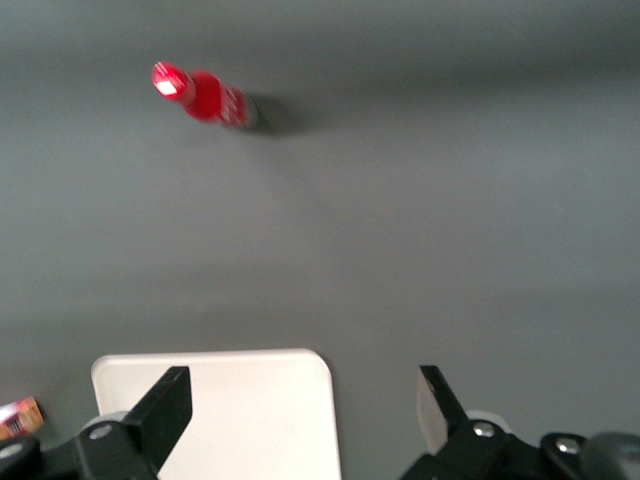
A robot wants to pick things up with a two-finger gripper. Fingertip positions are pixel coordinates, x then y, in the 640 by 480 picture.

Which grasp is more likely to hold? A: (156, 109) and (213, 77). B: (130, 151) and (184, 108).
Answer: A

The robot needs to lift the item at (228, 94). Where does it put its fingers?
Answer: [[155, 111], [213, 70]]

